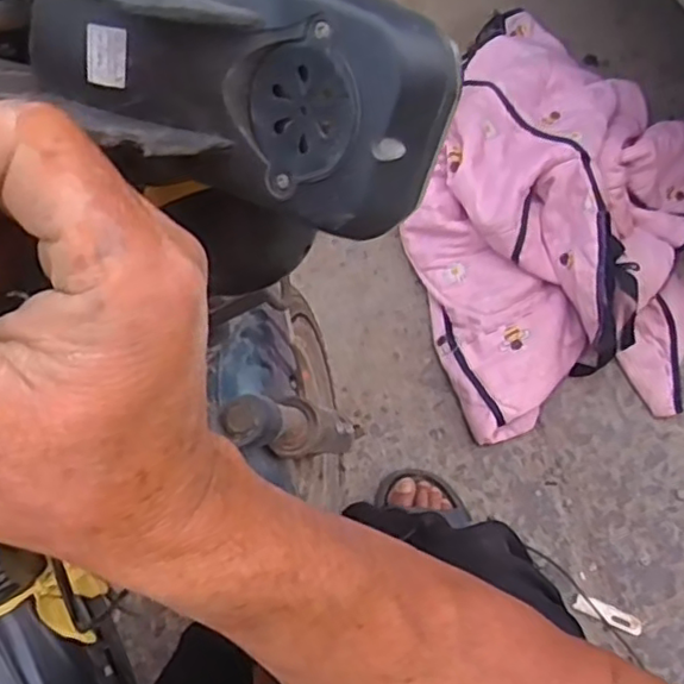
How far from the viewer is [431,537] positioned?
442 millimetres

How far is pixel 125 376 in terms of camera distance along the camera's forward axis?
165mm

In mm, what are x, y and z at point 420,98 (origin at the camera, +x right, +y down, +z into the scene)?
(22, -68, 193)

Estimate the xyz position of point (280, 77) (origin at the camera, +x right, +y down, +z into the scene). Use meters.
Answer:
(-0.018, -0.077, 0.205)

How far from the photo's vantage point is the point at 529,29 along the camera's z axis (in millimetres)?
1164

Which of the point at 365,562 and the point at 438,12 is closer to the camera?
the point at 365,562

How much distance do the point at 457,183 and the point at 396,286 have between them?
179 mm

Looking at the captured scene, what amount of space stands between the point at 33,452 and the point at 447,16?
1.21m

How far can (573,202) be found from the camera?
90.1 centimetres

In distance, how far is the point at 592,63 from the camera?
45.24 inches

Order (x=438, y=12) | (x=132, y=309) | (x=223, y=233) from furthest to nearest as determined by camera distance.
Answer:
(x=438, y=12)
(x=223, y=233)
(x=132, y=309)

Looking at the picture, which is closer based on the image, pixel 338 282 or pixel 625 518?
pixel 625 518

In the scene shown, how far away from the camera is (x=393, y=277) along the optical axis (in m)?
1.04

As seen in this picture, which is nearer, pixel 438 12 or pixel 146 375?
pixel 146 375

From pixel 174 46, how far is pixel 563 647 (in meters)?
0.28

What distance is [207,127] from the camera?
8.20 inches

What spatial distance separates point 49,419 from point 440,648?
0.571 ft

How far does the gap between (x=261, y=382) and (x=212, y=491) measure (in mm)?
370

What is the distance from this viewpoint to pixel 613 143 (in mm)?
933

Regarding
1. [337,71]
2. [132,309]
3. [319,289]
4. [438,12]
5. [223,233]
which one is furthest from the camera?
[438,12]

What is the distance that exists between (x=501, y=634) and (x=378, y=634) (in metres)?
0.06

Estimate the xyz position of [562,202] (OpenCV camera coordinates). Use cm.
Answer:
(29.0, -18.3, 91.3)

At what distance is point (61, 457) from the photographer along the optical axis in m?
0.17
